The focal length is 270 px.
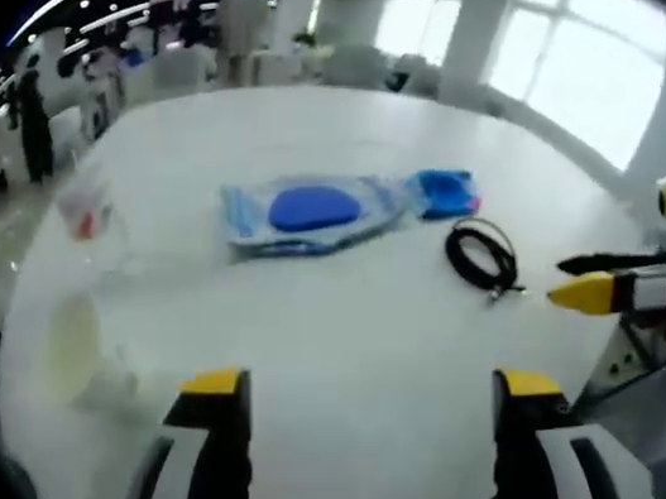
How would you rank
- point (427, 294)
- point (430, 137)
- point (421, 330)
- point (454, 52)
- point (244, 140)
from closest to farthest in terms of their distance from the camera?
1. point (421, 330)
2. point (427, 294)
3. point (244, 140)
4. point (430, 137)
5. point (454, 52)

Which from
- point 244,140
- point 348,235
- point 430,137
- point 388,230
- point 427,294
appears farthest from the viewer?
point 430,137

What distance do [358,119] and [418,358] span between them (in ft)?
2.039

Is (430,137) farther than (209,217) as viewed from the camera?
Yes

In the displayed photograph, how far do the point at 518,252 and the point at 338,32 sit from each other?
534.9 centimetres

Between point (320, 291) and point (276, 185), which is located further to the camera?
point (276, 185)

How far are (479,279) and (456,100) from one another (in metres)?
1.452

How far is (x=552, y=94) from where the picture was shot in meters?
1.455

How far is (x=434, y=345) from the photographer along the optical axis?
0.693ft

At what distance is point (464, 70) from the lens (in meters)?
2.204

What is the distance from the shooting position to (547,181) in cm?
63.7

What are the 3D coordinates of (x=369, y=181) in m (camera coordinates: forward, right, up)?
(0.361, 0.049, 0.095)

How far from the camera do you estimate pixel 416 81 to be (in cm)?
184.2

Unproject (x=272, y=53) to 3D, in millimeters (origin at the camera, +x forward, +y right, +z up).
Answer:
(2289, -730, 2104)

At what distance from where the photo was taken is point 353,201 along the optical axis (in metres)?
0.330

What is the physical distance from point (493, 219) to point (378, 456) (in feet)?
1.283

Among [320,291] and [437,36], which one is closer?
[320,291]

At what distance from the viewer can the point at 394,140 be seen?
0.563 metres

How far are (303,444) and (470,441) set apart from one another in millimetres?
126

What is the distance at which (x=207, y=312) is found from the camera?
0.686 feet

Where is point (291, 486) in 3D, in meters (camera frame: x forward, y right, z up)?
(0.120, -0.034, -0.150)

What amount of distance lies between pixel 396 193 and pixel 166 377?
323mm

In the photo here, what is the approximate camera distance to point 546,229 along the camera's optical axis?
0.400 metres
